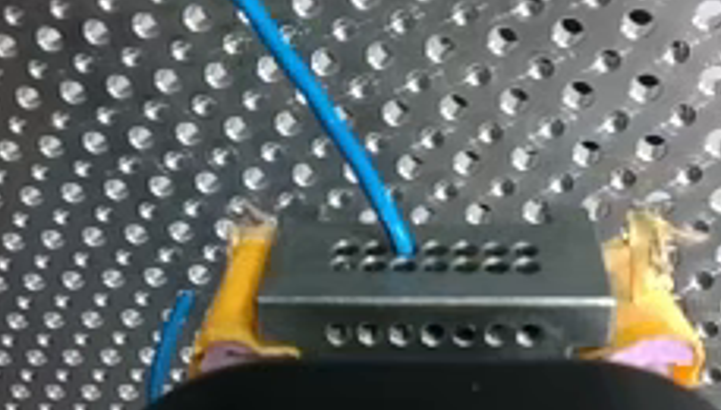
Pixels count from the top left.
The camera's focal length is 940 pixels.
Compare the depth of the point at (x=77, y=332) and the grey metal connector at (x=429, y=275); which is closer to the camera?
The grey metal connector at (x=429, y=275)

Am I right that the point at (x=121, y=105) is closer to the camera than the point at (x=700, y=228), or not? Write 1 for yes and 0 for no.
0

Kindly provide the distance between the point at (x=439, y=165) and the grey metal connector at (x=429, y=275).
8.0 inches

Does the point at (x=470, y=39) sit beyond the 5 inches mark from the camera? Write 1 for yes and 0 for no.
1

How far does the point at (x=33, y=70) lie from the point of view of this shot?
14.0 inches

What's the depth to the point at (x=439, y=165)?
12.5 inches

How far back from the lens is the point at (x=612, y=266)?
4.9 inches

